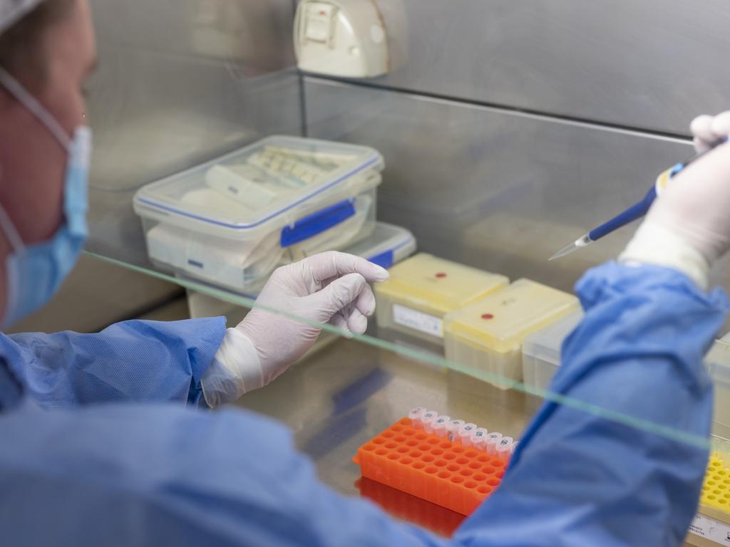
For this photo, is the white latex glove seen at <287, 335> or the plastic container lid seen at <261, 186> closer to the camera? Return JSON. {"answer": "white latex glove"}
Compared with the surface at <651, 411>, is the orange tube rack closer to the camera? Return JSON. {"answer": false}
Am I right that the surface at <458, 214> is closer to the camera than the white label on box seen at <418, 321>, or not? Return JSON. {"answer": false}
Is the surface at <314, 56> or is the yellow tip box lid seen at <510, 314> the farther one from the camera? Return JSON. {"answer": "surface at <314, 56>"}
Taking depth into account, what's the distance between the yellow tip box lid seen at <510, 314> and the plastic container lid seen at <261, 186>, in centimetres? Return JSON. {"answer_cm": 31}
So how far away from us is the surface at <328, 231> in this picture, in centimetres? Return JSON. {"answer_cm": 133}
